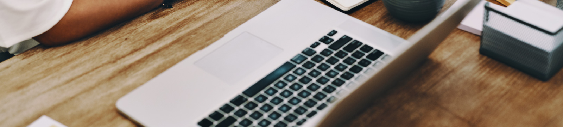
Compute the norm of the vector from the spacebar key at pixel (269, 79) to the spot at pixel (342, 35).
approx. 151 mm
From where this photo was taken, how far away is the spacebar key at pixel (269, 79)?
approx. 772 mm
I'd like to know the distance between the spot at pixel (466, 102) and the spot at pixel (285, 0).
approx. 375 mm
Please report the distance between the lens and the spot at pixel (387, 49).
approx. 807 mm
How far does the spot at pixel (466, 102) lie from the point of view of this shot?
approx. 740 mm
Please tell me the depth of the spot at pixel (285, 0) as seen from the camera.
approx. 964 mm
